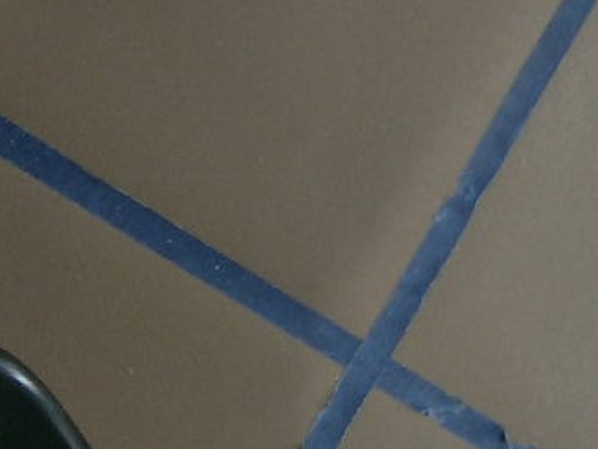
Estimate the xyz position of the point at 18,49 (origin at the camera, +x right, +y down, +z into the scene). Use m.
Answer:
(-0.078, -0.048, 0.228)

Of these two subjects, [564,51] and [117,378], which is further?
[564,51]

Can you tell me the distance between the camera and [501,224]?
0.808 feet

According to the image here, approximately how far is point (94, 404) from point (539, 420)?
0.439 feet

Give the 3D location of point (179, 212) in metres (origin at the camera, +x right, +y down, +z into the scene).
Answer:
(-0.034, -0.003, 0.232)

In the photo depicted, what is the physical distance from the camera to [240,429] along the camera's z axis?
23.1 centimetres

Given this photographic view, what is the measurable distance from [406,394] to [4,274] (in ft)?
0.40

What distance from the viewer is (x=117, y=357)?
8.93 inches

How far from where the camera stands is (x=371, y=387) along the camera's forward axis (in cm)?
23.7

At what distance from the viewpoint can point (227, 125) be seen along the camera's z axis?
23.6 cm

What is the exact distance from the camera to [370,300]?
23.9cm

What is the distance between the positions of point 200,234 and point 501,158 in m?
0.10

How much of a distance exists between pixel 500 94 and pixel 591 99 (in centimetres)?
3.1

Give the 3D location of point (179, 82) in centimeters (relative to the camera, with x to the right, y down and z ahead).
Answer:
(-3.4, -4.1, 23.4)

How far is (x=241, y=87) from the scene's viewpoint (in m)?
0.24

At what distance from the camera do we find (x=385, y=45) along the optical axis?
244 mm

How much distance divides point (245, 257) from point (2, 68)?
85 millimetres

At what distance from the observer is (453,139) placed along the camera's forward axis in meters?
0.25

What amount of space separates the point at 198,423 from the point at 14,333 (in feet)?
0.19

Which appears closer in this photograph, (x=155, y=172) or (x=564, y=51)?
(x=155, y=172)

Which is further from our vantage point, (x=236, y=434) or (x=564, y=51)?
(x=564, y=51)
